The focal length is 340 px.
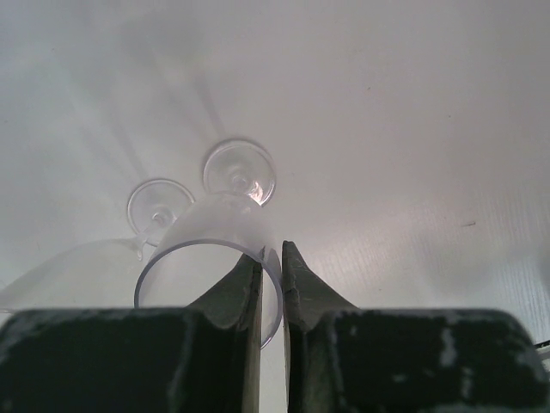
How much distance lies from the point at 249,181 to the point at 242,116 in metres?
0.061

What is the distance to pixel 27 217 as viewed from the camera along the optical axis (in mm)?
325

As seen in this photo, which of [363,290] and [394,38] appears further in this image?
[363,290]

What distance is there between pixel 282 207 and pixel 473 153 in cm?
19.6

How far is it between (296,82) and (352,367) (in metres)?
0.300

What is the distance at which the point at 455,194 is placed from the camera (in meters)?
0.337

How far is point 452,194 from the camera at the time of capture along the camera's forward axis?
337mm

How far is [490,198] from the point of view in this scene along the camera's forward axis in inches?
13.39

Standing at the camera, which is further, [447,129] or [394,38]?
[447,129]

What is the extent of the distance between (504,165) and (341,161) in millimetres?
166

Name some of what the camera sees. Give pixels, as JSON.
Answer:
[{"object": "clear wine glass", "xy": [215, 225]}]

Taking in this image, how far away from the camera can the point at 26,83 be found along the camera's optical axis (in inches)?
11.55

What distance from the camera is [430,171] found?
0.330 metres

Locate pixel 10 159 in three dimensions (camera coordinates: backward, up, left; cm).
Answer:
(-31.0, 4.5, 25.0)

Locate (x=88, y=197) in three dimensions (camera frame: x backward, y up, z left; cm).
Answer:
(-32.2, 0.9, 18.4)

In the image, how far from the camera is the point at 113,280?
1.135 ft

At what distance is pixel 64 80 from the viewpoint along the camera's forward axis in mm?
294
